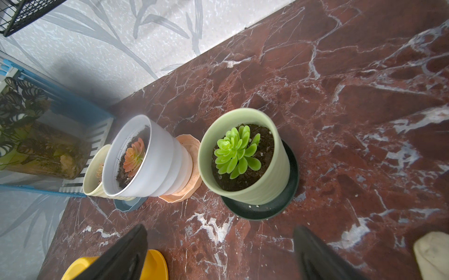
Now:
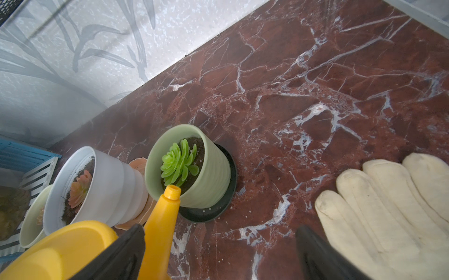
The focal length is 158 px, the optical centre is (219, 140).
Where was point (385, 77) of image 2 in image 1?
out of view
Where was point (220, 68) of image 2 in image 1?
[288, 45]
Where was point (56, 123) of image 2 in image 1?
[114, 87]
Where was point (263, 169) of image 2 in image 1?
[335, 178]
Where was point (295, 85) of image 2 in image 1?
[402, 76]
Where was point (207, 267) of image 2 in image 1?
[247, 266]
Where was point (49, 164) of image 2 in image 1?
[106, 123]
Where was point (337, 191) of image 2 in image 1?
out of view
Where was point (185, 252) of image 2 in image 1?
[224, 243]
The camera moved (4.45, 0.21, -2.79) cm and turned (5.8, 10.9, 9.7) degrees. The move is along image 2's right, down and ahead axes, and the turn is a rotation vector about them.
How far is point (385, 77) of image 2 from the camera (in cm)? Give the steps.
Same point in image 1: out of view, so can't triangulate
Depth ≈ 22.7 cm
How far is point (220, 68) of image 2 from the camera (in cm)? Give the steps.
Same point in image 1: (288, 45)
Lens distortion: small, but non-square pixels can throw off triangulation
Depth ≈ 38.9 cm
